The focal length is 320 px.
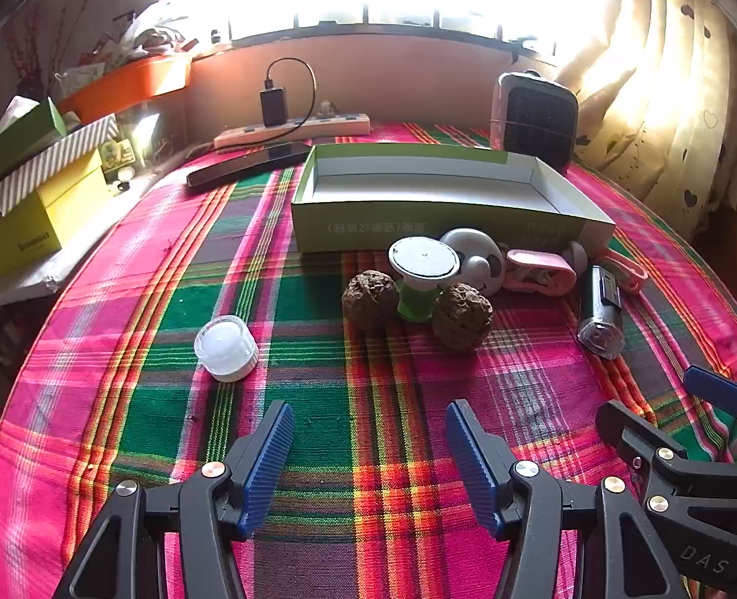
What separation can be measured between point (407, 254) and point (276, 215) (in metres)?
0.15

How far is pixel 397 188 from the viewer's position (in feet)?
0.92

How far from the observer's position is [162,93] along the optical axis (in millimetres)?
382

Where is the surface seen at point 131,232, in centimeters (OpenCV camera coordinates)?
(-24.5, -7.6, 25.6)

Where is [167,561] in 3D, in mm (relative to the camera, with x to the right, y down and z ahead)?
(-77, 97, 69)

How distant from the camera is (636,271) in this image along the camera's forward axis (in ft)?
0.60

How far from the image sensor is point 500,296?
17.6cm

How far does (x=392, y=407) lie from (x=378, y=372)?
0.02m

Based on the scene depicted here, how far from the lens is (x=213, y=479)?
0.210 feet

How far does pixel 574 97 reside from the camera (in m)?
0.28

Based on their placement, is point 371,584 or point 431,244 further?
point 431,244

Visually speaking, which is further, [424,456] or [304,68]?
[304,68]

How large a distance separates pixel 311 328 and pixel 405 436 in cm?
7.2

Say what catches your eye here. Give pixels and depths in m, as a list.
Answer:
- small white jar [225,347]: 0.127 m

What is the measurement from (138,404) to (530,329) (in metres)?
0.21

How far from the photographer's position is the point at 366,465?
0.11 m

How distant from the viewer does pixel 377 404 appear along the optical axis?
0.13 meters
